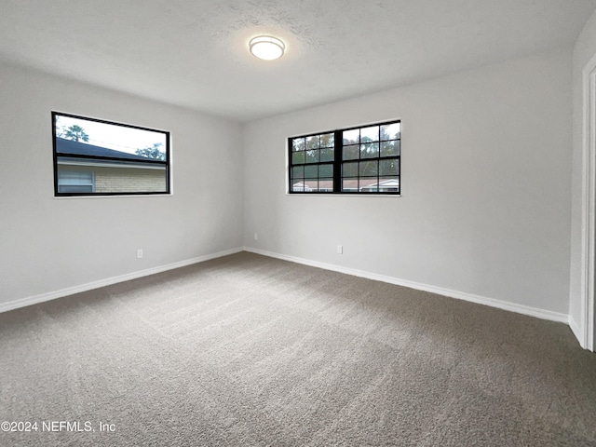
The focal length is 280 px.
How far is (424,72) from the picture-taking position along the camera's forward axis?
124 inches

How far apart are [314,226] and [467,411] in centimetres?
331

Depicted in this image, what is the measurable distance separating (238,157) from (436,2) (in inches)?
166

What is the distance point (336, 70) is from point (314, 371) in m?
3.00

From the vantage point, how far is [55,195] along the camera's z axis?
3318mm

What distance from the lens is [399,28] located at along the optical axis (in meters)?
2.33

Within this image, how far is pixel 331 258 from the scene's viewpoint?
14.8 ft

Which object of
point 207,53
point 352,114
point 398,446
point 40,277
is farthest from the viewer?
point 352,114

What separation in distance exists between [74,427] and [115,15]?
2796 millimetres

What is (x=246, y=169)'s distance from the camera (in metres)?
5.68

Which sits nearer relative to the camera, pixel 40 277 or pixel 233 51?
pixel 233 51

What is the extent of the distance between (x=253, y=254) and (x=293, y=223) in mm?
1133

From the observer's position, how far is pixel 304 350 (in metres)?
2.26

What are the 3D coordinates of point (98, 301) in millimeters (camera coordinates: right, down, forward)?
(-2321, 904, 3242)

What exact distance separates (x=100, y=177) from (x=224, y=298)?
2394 millimetres

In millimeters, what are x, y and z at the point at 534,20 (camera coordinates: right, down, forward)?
(1873, -1614, 2213)

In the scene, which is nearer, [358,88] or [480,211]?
[480,211]

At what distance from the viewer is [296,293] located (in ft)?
11.4

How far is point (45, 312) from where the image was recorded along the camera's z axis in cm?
295

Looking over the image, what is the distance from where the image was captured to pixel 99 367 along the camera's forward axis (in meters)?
2.04

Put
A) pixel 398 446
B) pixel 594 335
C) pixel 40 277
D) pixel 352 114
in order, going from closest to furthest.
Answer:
1. pixel 398 446
2. pixel 594 335
3. pixel 40 277
4. pixel 352 114

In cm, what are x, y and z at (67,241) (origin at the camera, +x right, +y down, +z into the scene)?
(-283, 22, 342)

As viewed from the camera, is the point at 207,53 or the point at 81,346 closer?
the point at 81,346
